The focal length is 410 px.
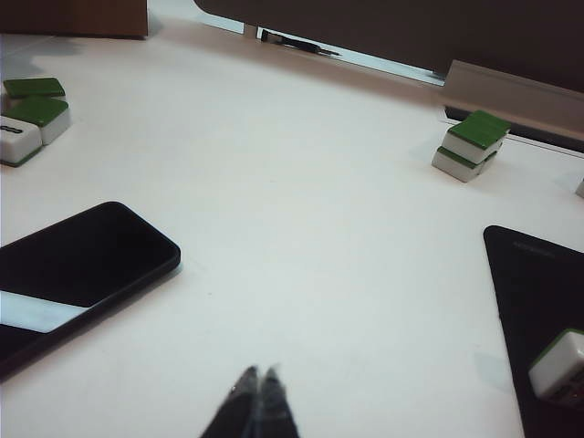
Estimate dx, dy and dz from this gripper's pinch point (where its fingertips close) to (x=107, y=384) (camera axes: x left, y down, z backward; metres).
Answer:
(0.087, 0.044, -0.113)

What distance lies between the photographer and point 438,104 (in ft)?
2.057

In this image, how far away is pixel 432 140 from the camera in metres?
0.518

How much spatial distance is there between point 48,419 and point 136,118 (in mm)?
303

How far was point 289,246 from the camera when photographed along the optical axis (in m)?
0.313

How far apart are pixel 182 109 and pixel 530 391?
0.404 m

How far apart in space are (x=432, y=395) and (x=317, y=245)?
0.428 ft

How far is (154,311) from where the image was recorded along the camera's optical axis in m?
0.247

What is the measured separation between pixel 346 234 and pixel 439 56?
0.444 meters

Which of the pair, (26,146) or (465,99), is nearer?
(26,146)

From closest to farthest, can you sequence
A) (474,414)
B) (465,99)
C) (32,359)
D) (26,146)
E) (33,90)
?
(32,359), (474,414), (26,146), (33,90), (465,99)

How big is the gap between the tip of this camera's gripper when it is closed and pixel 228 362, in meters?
0.144

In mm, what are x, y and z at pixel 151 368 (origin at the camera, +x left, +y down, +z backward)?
(78, 78, -219)

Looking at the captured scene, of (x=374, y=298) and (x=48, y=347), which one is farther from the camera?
(x=374, y=298)

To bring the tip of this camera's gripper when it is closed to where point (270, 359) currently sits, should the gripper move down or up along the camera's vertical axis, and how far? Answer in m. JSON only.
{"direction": "down", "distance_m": 0.041}

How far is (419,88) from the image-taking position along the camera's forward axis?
2.180ft

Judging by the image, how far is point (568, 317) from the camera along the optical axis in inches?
12.13

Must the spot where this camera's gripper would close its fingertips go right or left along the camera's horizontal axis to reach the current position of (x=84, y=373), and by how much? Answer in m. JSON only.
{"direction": "left", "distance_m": 0.099}

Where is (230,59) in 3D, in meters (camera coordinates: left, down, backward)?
(0.101, -0.232, -0.602)

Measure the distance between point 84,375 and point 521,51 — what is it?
681 mm

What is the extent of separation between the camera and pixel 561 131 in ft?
2.123

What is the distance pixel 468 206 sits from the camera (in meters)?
0.410

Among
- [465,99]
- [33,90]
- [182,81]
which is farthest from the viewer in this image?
[465,99]

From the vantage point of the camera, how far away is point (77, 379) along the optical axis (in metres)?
0.208

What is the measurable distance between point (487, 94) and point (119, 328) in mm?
627

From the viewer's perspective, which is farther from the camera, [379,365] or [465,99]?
[465,99]

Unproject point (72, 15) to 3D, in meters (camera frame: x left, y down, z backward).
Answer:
(0.292, -0.263, -0.534)
